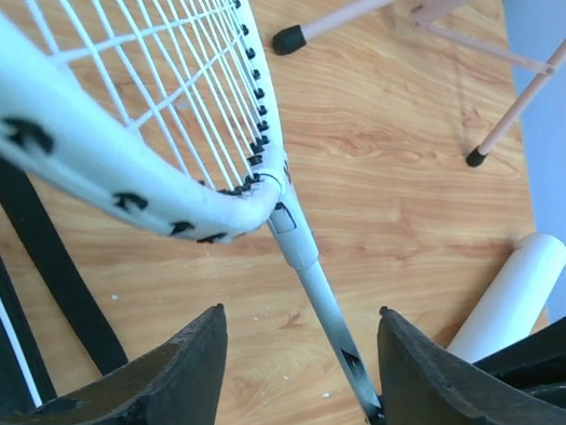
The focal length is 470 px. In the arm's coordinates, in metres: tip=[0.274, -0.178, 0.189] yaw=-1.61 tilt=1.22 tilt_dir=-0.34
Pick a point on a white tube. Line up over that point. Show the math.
White tube: at (502, 318)
Where the gripper would land: (113, 339)
Error right in the picture ≈ 0.408 m
Error up in the picture ≈ 0.042 m
Picture right, in the arm's axes = (cos(yaw), sin(yaw)) = (cos(-1.61), sin(-1.61)) = (-0.039, -0.999)
Picture up, in the arm's axes = (-sin(yaw), cos(yaw)) = (0.999, -0.039)
Move = error right * picture right + error up * picture up = 0.408 * (-0.039, -0.999) + 0.042 * (0.999, -0.039) = (0.026, -0.409) m
Goal = tip + move = (0.274, -0.178) + (0.026, -0.409) = (0.300, -0.587) m
Length of the move = sqrt(0.026^2 + (-0.409)^2) = 0.410 m
Lined up before moving (within 0.02 m)? 0.410 >= 0.02, so no
